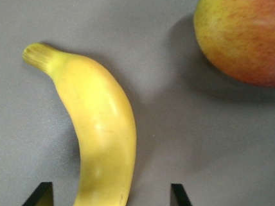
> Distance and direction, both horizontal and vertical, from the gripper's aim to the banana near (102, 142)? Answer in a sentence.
Correction is 0.4 cm left and 4.2 cm up.
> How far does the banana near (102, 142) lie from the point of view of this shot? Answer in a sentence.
That's 15.1 cm.
